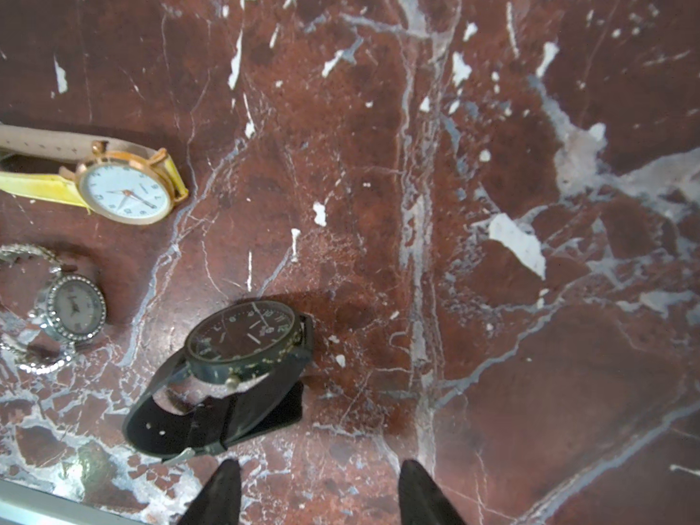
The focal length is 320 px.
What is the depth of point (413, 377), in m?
0.131
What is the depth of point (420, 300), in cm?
12.7
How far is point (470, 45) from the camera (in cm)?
11.3
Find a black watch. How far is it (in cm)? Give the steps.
Position in the image: (256, 338)
Endpoints: (124, 421), (313, 344)
Size in pixels = √((313 − 124)² + (421 − 344)²) = 204 px
Physical size ≈ 7.4 cm
Distance from the camera = focal length × physical size / size in pixels = 320 × 7.4 / 204 = 11.6 cm
